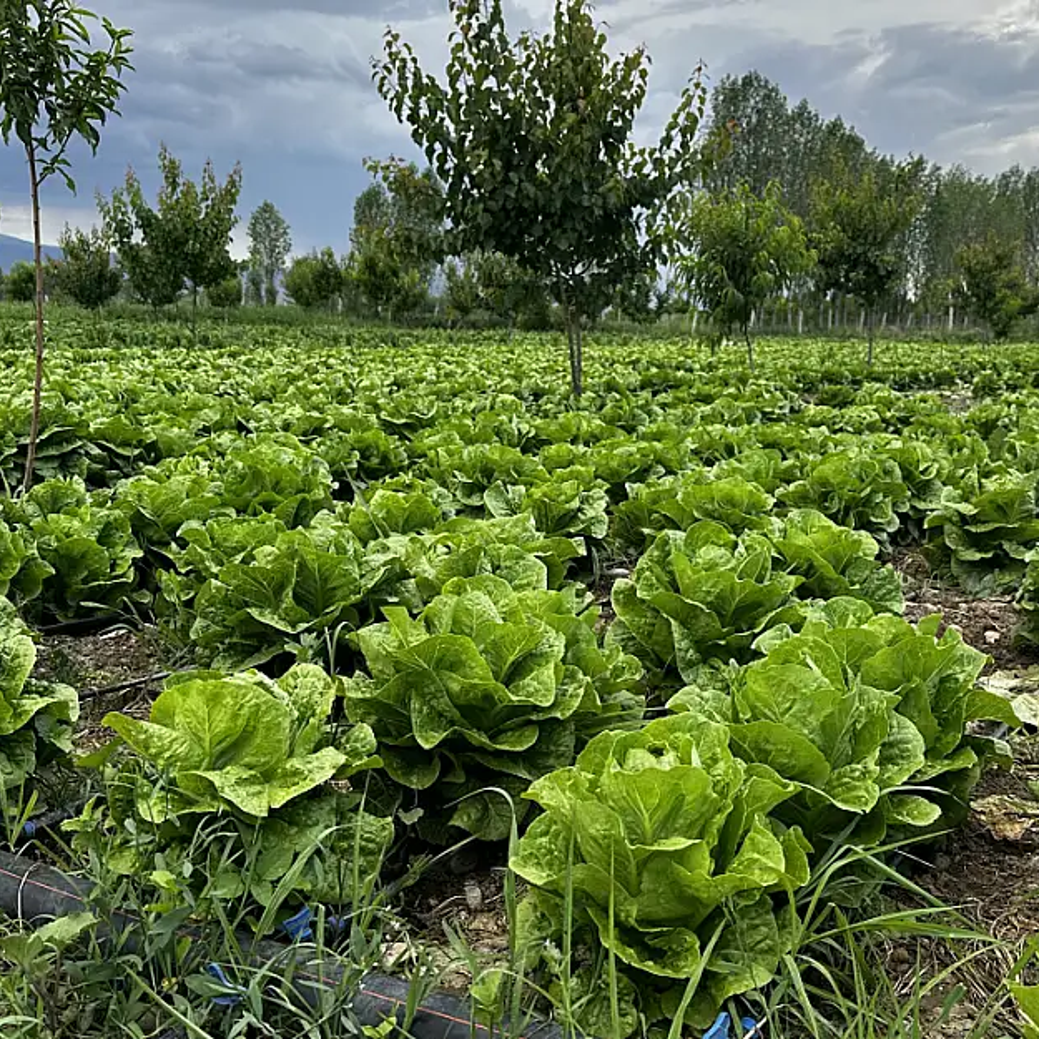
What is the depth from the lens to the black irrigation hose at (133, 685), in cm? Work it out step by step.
Opposite edges: (78, 695), (177, 671)
Actual size across the line of sight ≈ 34.0 cm
Size in the image = √((177 - 78)² + (695 - 671)²) = 102 px
Focal length ≈ 1120 px
Distance from the camera = focal length · actual size / size in the image = 1120 · 34.0 / 102 = 373.3 cm
